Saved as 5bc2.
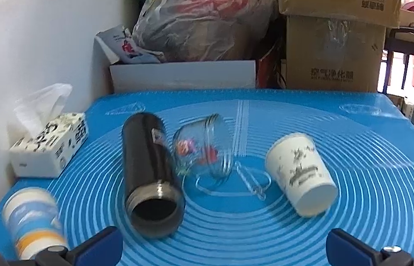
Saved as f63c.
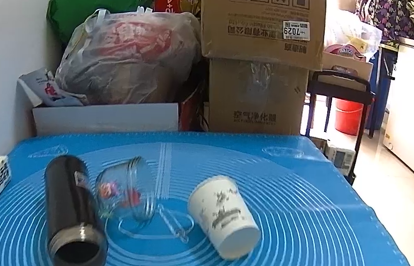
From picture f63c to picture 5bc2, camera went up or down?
down
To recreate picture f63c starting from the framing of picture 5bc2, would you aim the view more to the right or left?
right
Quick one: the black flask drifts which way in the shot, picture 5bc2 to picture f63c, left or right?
left
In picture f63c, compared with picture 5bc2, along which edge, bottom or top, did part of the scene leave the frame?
bottom
